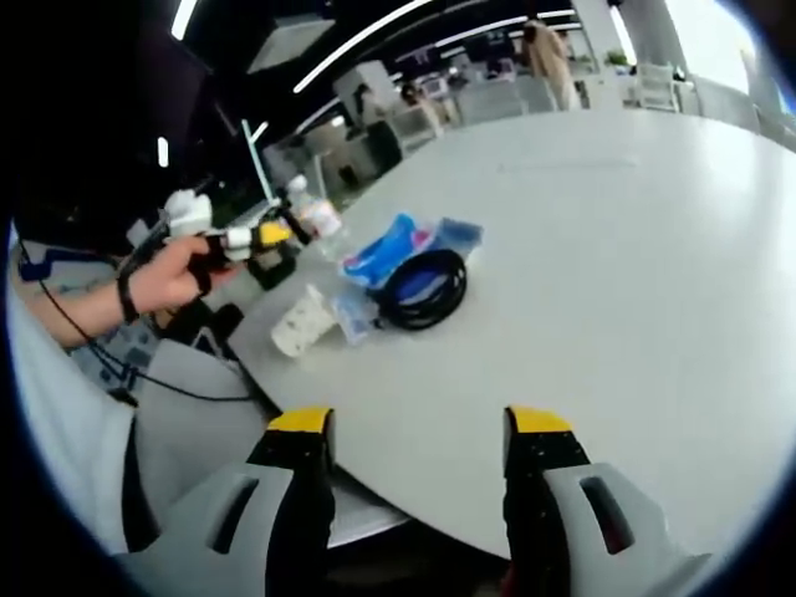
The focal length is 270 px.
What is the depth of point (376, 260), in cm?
34.9
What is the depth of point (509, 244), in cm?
31.1
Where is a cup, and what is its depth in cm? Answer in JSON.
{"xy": [307, 320], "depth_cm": 30.4}
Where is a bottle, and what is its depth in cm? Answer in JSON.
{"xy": [316, 212], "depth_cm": 40.8}
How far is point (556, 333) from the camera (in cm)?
20.0
